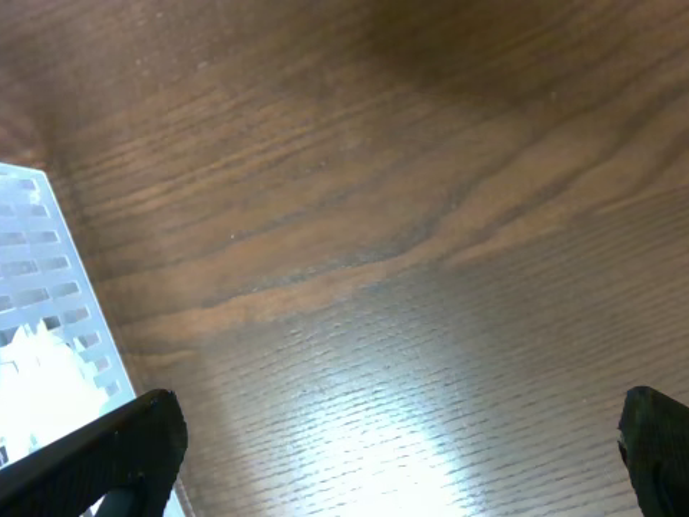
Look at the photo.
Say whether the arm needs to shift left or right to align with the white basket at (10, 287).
left
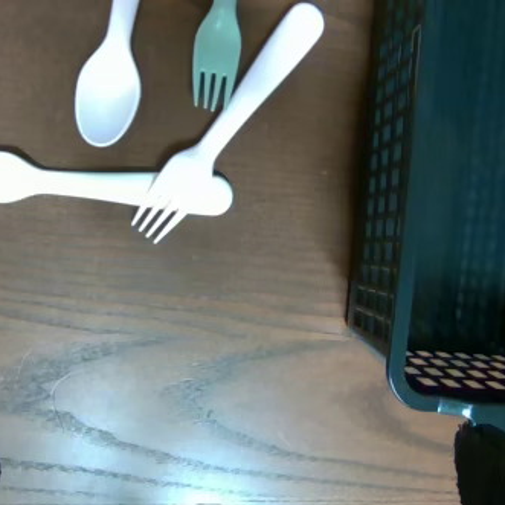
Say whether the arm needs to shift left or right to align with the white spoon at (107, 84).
left
